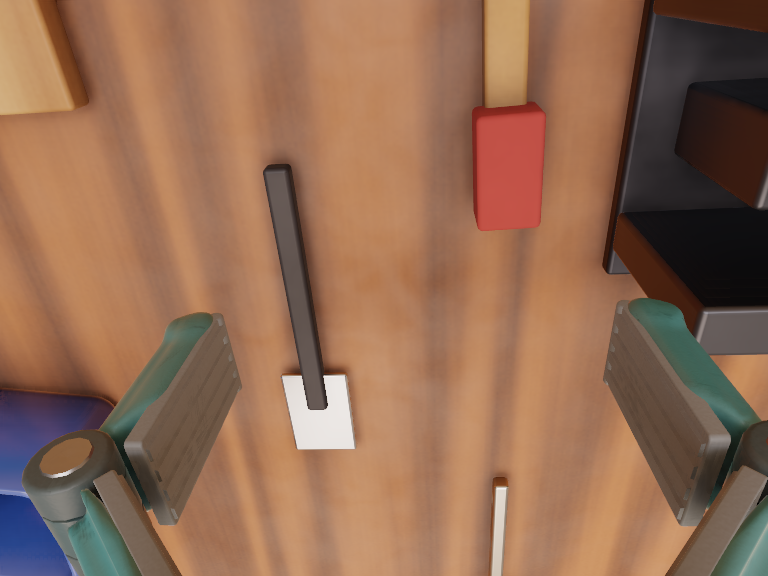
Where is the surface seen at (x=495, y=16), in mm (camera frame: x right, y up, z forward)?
(34, 83, 161)

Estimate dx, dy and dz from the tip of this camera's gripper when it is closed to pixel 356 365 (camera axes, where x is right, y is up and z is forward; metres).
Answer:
(-0.021, -0.022, 0.112)

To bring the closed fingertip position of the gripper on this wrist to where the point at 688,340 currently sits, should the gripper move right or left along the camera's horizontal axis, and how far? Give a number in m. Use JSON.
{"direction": "right", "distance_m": 0.056}

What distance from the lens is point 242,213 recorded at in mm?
211

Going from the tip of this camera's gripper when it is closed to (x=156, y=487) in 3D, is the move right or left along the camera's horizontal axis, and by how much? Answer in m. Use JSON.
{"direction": "left", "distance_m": 0.052}

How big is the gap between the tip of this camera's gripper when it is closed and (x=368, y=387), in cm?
12.4

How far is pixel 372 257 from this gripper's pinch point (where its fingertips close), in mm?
88

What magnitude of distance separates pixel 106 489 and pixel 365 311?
151 mm

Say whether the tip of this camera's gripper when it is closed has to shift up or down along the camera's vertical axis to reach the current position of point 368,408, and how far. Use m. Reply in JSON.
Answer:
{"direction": "down", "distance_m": 0.045}

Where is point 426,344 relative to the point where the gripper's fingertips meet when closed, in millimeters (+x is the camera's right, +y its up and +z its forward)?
(11, -11, 103)

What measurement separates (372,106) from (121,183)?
10.4 cm

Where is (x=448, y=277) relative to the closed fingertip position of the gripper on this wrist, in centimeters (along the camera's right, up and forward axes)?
(1.9, 1.9, 8.5)

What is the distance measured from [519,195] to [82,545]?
0.151m

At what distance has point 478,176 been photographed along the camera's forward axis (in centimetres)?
17.6

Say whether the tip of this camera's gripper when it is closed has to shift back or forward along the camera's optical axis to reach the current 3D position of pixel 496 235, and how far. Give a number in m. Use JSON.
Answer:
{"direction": "forward", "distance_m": 0.074}

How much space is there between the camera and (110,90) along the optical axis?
189 mm

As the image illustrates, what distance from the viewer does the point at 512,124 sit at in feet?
0.544

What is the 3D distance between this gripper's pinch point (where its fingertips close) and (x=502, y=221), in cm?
6.9

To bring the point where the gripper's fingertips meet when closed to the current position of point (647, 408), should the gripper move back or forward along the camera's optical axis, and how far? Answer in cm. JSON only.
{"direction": "back", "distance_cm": 2.4}

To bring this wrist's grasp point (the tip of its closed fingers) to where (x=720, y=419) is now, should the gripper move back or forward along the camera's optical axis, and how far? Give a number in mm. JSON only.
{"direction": "back", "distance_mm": 42}
